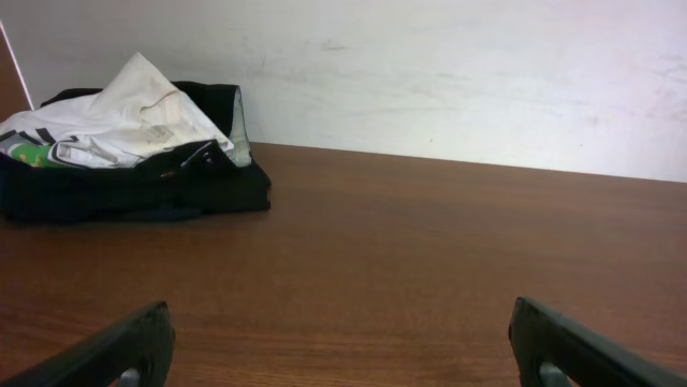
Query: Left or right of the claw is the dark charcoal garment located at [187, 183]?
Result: left
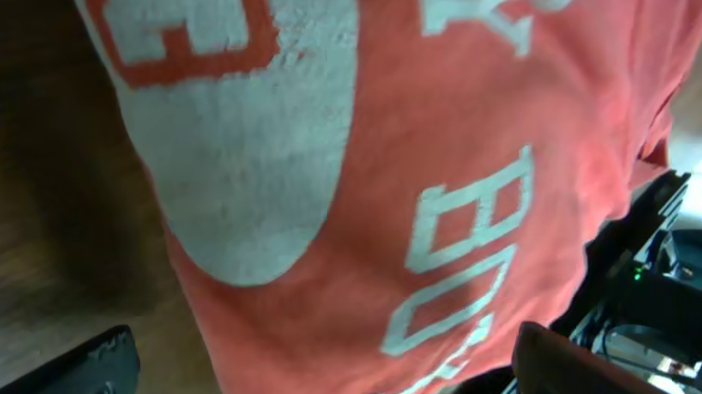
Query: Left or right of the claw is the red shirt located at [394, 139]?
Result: right
